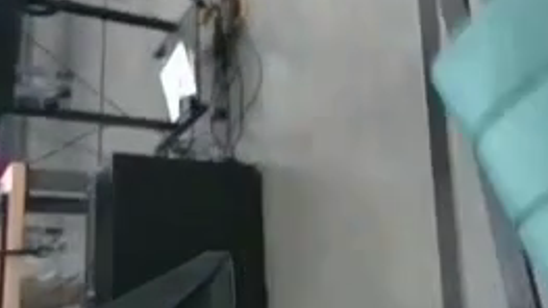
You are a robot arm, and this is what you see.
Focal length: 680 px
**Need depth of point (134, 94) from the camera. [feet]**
12.7 feet

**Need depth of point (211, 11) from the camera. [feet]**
10.8 feet

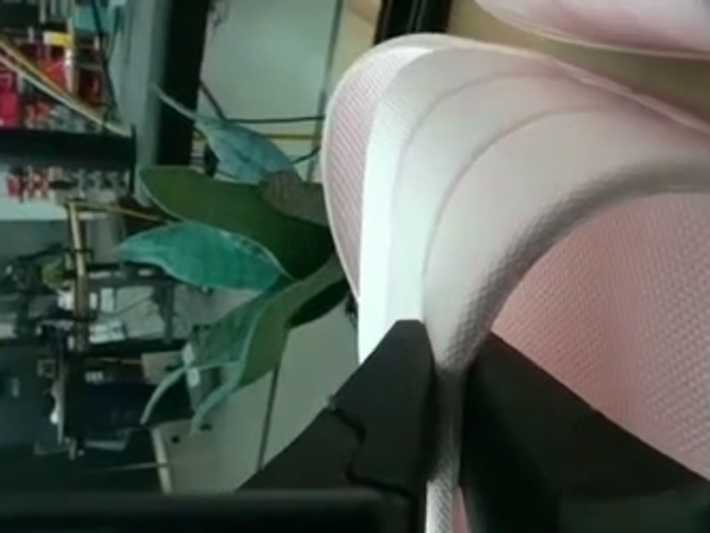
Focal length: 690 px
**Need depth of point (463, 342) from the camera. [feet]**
0.3 feet

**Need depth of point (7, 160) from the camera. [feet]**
2.7 feet

